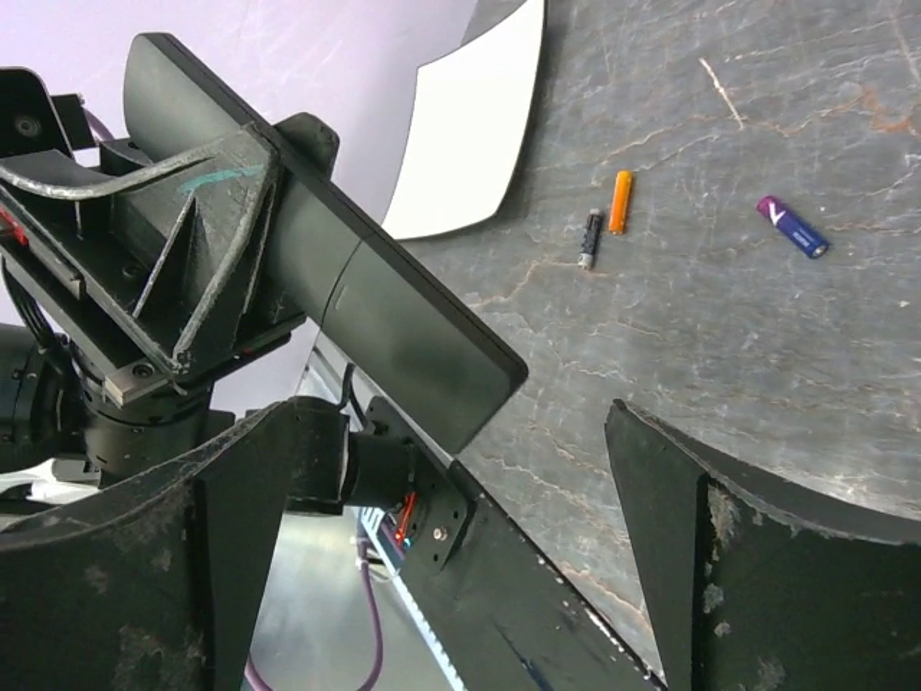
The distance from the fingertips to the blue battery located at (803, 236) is 9 inches.
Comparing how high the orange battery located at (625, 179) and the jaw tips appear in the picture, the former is higher.
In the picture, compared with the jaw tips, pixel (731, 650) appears lower.
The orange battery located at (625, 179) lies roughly 11 inches from the fingertips.
